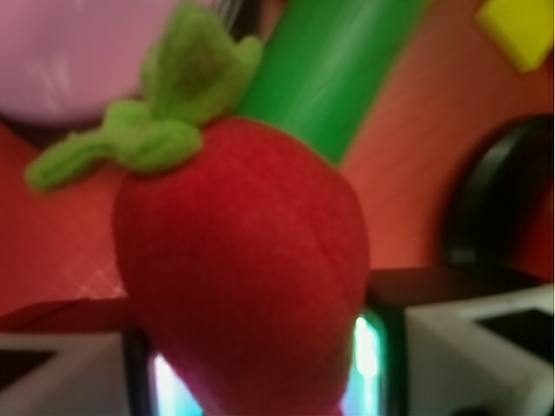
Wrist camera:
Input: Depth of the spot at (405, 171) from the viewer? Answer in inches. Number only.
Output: 3.8
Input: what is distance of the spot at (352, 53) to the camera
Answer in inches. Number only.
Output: 2.5
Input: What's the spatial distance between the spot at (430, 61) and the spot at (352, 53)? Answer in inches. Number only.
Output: 1.9
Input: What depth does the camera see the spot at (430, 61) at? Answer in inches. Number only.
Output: 3.6
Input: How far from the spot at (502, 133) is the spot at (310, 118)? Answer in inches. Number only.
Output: 3.3
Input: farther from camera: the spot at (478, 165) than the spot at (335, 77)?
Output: Yes
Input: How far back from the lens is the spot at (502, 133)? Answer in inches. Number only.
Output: 3.8
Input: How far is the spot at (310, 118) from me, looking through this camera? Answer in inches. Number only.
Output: 2.6
